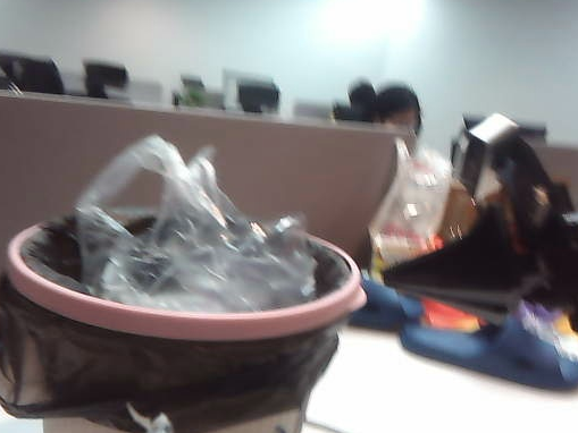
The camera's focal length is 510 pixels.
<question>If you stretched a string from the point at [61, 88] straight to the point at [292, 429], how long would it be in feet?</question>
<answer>9.4 ft</answer>
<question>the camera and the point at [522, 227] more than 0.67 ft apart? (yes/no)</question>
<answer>yes</answer>
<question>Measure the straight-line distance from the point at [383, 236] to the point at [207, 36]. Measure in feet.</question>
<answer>16.4 ft</answer>
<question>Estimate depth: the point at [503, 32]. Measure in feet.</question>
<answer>15.6 ft</answer>
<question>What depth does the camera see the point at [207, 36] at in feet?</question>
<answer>18.1 ft</answer>
